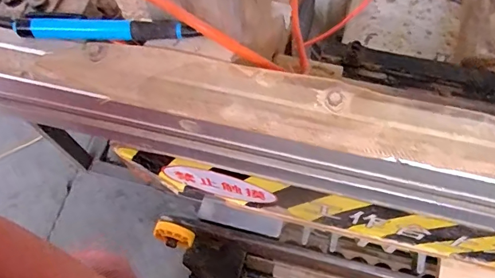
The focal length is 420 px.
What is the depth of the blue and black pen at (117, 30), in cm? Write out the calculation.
Edges: (12, 27), (201, 33)
Actual size across the view ≈ 12.2 cm
Size in the image = √((201 − 12)² + (33 − 27)²) = 189 px
Depth = focal length × actual size / size in the image = 420 × 12.2 / 189 = 27.1 cm
